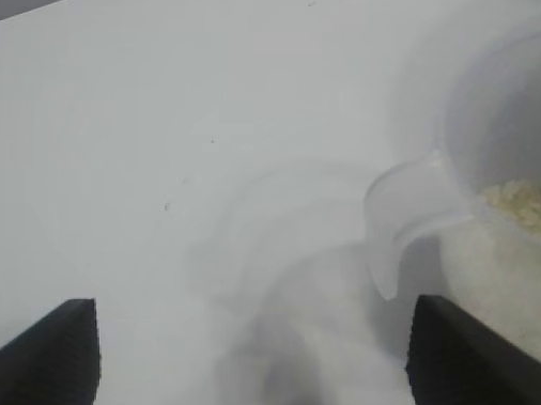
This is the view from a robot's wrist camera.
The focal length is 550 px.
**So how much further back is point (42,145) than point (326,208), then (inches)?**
2.6 inches

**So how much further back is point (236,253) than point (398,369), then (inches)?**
1.7 inches

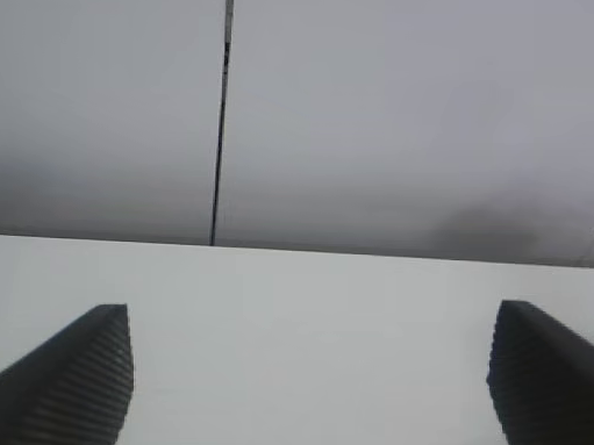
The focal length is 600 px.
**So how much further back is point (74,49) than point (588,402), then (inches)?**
14.0 inches

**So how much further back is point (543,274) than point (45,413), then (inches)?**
19.0 inches

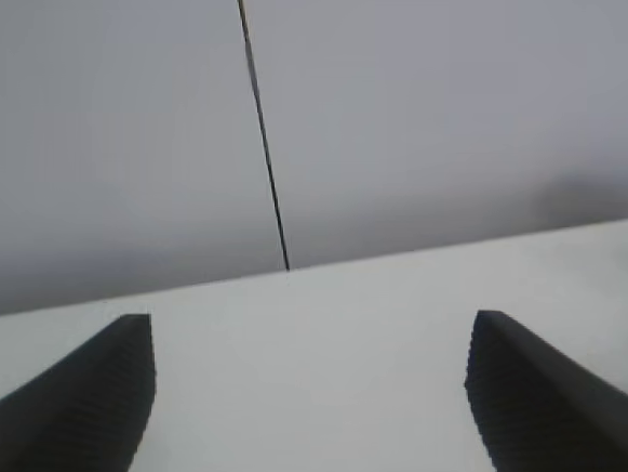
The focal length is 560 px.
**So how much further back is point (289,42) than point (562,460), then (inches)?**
16.0 inches

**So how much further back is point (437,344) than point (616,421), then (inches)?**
12.3 inches

